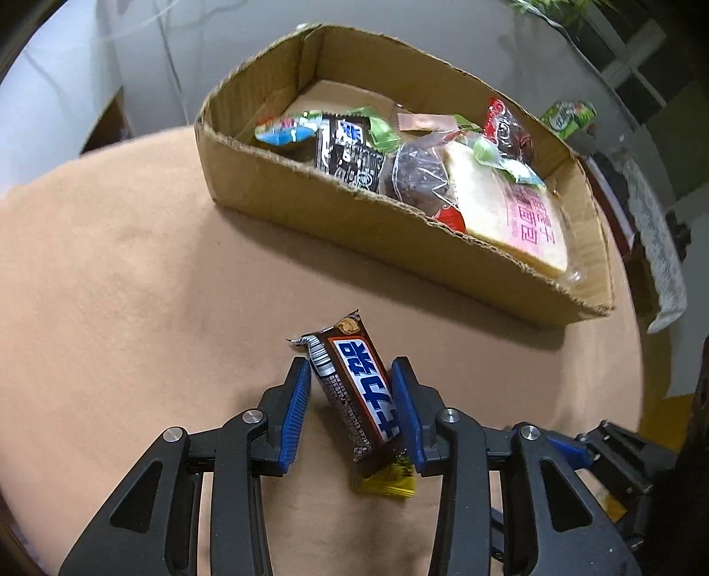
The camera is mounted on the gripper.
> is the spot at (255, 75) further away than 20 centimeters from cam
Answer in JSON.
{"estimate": false}
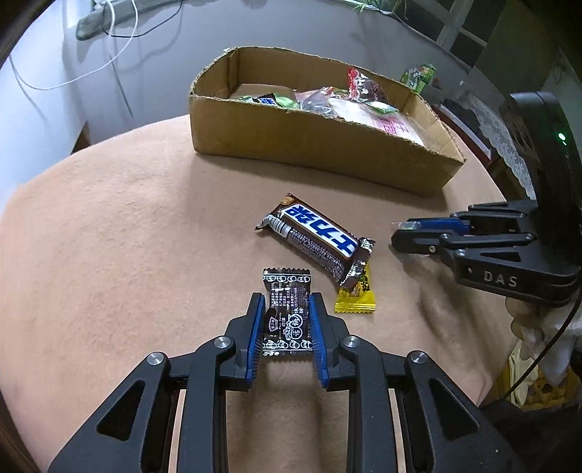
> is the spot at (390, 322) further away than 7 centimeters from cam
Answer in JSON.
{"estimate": true}
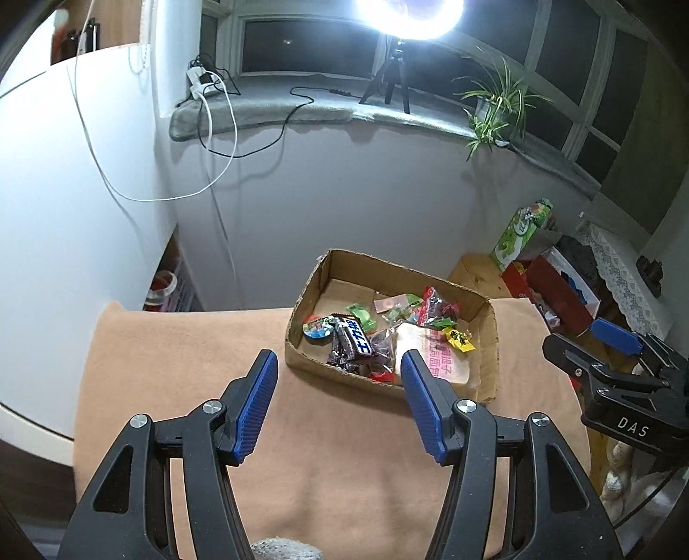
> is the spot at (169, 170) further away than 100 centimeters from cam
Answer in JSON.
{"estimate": false}
